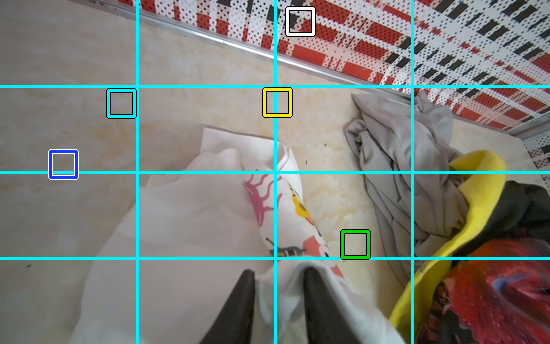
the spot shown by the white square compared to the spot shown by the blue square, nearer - the spot shown by the blue square
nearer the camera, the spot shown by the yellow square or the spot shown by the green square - the spot shown by the green square
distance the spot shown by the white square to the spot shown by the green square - 344 mm
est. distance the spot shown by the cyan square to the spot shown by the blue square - 79 mm
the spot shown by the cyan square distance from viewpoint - 219 mm
